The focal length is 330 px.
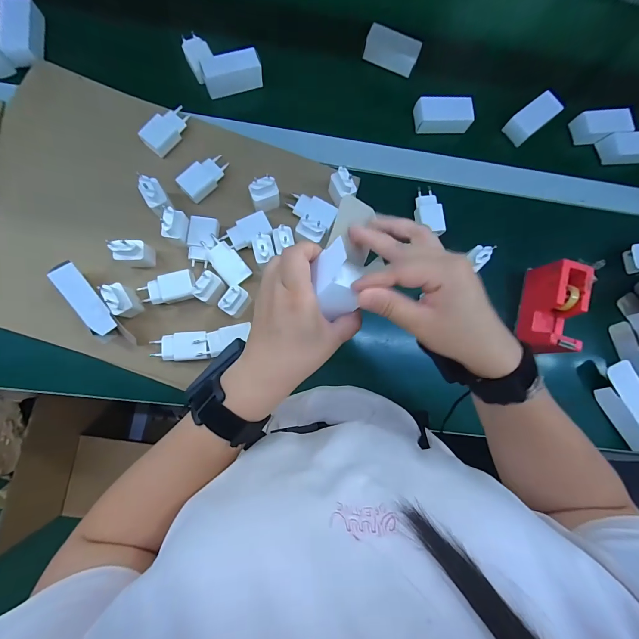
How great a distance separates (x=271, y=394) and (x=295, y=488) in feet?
0.23

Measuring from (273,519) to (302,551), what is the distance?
0.078 ft

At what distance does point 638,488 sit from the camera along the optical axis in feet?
2.06

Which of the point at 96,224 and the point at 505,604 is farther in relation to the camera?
the point at 96,224

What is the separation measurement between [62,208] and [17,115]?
0.426 ft

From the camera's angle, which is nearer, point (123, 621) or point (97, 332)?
point (123, 621)

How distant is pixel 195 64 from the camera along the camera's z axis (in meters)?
0.52

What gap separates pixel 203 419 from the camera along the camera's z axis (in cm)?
25.5

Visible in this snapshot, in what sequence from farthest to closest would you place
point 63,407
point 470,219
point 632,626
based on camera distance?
point 63,407 > point 470,219 > point 632,626

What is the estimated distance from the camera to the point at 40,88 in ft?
1.60

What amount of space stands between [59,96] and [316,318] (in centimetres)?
58.2

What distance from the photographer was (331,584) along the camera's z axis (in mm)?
153

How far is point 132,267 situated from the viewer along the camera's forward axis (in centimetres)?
49.7

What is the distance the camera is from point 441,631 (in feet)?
0.47

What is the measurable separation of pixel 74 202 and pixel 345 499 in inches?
24.69

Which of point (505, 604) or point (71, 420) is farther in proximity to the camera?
point (71, 420)

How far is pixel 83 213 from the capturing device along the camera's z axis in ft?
1.83

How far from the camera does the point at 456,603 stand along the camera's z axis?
0.15m

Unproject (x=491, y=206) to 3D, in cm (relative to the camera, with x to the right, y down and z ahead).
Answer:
(32.9, -21.5, 62.7)

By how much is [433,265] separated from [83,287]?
17.42 inches

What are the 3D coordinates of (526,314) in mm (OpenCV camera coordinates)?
(322, -7, 511)

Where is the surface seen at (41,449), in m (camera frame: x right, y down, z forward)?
(-0.610, 0.285, 0.720)

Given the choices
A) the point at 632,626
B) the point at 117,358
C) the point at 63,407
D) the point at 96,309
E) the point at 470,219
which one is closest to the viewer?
the point at 632,626
